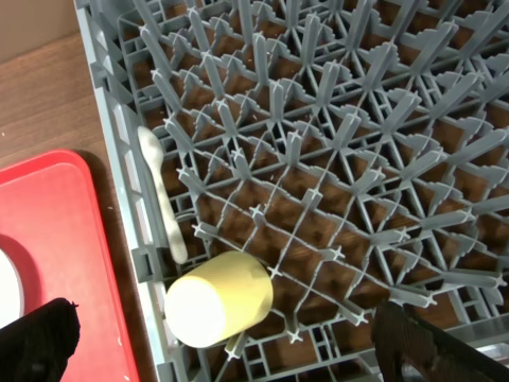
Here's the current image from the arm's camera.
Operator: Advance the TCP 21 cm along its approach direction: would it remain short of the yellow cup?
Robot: no
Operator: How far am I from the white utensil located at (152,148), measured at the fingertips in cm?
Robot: About 30.5 cm.
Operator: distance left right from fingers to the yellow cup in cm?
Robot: 0.3 cm left or so.
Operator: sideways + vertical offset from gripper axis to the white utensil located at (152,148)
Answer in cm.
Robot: Move the gripper 7.9 cm left and 4.4 cm down.
